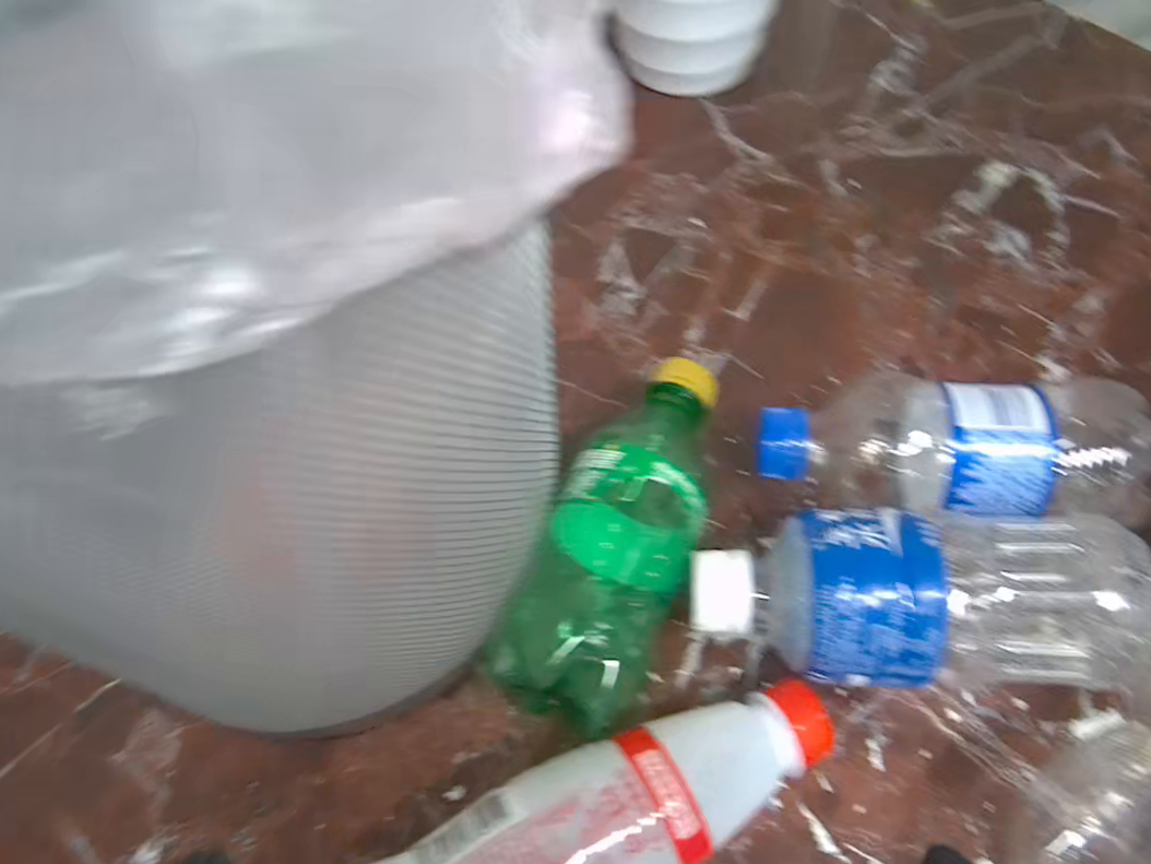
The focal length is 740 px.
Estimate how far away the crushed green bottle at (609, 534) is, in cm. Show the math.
Physical size ≈ 5.8 cm
Edges: (553, 509), (687, 571)
Size in pixels = sqrt((687 - 553)^2 + (571 - 509)^2) = 148 px
Depth = focal length * physical size / size in pixels = 740 * 5.8 / 148 = 29.0 cm
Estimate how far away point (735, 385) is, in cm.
38.7
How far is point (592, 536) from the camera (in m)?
0.284
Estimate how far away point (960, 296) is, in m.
0.408
